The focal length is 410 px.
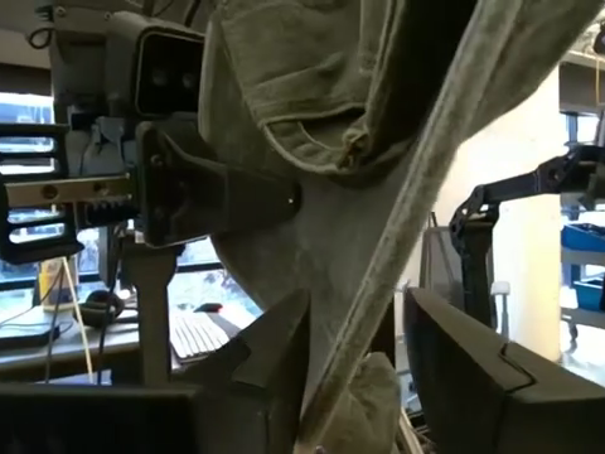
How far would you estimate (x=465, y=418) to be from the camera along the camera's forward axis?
6.8cm

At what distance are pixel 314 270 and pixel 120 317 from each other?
1.071m

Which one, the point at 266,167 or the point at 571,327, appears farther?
the point at 571,327

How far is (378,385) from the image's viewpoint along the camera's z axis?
2.051ft

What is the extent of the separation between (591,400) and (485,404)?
2.3 cm

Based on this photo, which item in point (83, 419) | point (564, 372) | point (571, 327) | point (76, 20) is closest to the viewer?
point (83, 419)

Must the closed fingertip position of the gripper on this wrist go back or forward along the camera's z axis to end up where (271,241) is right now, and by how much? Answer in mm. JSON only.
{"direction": "forward", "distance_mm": 80}

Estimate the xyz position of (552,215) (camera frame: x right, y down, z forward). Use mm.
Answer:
(1956, -93, 3088)

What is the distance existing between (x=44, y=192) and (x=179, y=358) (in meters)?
0.921

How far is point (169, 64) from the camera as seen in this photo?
0.224 metres

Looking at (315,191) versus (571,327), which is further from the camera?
(571,327)

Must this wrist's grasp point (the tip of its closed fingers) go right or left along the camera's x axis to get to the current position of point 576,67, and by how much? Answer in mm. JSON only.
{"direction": "right", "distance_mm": 2879}

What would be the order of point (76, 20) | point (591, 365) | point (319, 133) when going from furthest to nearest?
point (591, 365)
point (76, 20)
point (319, 133)

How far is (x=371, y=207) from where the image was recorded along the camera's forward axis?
0.467ft

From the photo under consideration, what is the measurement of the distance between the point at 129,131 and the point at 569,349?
12.754ft

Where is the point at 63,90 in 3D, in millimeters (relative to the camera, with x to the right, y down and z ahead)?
(-149, -86, 261)

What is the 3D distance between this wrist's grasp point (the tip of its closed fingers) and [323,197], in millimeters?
64

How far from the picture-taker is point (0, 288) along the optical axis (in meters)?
2.907

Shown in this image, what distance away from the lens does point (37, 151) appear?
0.178 meters

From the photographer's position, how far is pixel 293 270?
0.177 metres

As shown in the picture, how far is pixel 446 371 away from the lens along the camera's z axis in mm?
75

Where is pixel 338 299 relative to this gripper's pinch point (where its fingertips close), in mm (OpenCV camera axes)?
(-1, 7, 43)

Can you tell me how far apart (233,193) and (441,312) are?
12.6 cm

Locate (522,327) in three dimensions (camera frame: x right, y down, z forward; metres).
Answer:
(1.700, 0.775, 3.057)

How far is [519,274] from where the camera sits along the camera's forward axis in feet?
9.963

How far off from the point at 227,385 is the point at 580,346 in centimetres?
404.1
